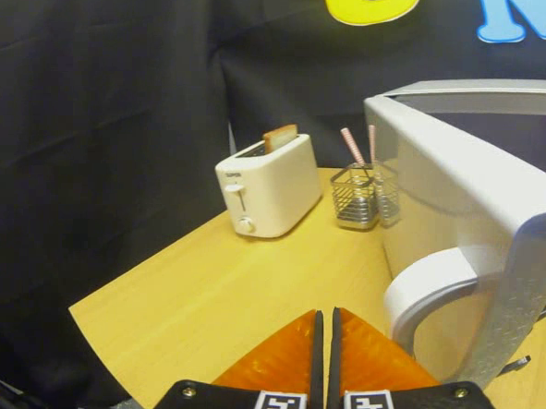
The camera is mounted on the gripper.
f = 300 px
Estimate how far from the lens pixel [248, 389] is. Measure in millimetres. ~80 mm
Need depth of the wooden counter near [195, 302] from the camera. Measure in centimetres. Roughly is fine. ~42 cm
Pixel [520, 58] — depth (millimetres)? ~399 mm
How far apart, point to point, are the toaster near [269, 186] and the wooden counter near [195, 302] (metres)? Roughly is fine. ~0.24 m
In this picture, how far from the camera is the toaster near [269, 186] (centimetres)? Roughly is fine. ~49 cm
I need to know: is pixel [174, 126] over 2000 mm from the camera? nope
